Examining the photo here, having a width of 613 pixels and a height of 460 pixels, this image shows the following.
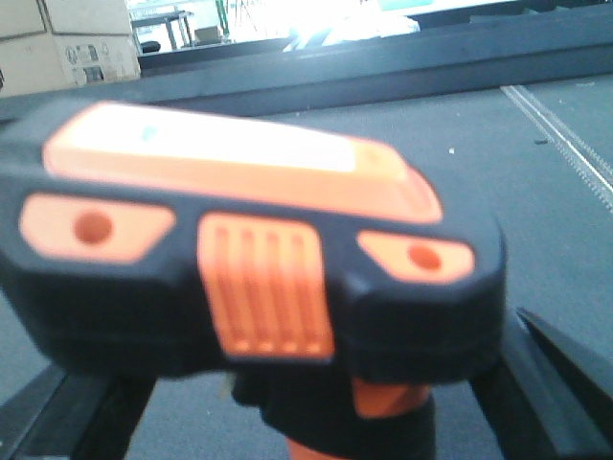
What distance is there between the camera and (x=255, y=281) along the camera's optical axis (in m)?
0.06

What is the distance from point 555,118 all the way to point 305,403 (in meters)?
0.58

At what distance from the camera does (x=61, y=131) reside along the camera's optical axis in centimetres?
7.3

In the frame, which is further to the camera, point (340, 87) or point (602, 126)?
point (340, 87)

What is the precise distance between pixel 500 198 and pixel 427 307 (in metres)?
0.39

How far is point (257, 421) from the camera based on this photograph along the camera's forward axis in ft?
0.86

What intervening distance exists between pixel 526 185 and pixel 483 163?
0.06 m

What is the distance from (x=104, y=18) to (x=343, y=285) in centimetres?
106.7

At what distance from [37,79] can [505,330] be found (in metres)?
0.90

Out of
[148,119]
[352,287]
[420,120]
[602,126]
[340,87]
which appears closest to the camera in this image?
[352,287]

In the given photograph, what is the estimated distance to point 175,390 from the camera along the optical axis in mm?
284

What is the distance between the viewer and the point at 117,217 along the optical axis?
2.49 inches

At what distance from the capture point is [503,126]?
0.56 meters

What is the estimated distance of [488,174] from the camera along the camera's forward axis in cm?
46.4

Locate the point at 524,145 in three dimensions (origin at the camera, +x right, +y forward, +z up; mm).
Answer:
(235, 512, 75)

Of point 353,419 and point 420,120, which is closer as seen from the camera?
point 353,419

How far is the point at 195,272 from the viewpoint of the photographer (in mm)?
61

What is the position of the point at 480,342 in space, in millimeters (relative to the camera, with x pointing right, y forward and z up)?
(25, 68, -18)

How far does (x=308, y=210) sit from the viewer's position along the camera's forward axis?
2.69 inches

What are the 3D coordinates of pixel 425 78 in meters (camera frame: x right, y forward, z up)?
(0.181, 0.711, 0.204)

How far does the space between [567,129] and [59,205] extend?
0.57 m

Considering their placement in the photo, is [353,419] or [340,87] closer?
[353,419]

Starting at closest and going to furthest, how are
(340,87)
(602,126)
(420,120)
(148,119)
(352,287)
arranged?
(352,287) → (148,119) → (602,126) → (420,120) → (340,87)
